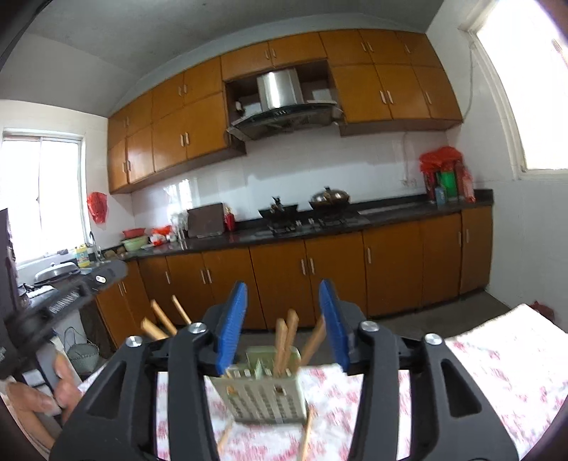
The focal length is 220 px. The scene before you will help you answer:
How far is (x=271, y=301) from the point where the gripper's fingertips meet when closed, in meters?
1.475

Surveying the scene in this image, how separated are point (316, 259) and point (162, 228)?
5.703 ft

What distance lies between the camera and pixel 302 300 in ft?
4.859

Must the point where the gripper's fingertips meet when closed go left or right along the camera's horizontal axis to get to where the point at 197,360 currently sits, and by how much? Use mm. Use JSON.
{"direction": "left", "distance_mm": 33}

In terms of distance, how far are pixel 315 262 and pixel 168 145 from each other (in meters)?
1.621

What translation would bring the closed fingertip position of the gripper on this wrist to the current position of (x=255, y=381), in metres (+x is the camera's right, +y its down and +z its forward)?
(-0.039, 0.165, 0.112)

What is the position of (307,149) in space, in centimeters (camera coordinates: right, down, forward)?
(21.7, -73.2, 187.5)

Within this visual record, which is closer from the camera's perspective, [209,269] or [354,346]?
[354,346]

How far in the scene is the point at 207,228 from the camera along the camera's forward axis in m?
2.051

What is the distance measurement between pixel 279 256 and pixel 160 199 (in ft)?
5.447

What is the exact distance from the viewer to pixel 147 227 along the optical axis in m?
2.297

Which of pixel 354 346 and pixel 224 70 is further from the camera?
pixel 224 70

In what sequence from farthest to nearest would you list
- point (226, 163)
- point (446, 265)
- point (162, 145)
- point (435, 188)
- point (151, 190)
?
1. point (151, 190)
2. point (226, 163)
3. point (162, 145)
4. point (435, 188)
5. point (446, 265)

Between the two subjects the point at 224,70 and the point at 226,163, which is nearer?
the point at 224,70

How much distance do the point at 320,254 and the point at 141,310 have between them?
1.660 metres

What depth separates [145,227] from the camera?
2.306 metres

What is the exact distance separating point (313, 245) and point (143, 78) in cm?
258.0

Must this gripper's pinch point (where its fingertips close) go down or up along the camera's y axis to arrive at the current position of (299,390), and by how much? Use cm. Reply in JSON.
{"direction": "down", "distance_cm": 18.7}

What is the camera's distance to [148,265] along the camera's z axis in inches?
65.92

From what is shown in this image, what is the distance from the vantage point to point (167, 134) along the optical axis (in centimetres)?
168.1

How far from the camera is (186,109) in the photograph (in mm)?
1614

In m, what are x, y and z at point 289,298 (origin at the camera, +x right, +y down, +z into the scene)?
(0.040, 0.478, 1.494)

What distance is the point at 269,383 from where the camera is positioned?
242 millimetres

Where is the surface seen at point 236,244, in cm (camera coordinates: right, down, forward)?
(-32.3, 9.5, 149.3)

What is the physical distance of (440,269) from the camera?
1276 mm

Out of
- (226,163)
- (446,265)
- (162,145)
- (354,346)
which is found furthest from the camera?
(226,163)

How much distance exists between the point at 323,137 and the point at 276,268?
1.222 metres
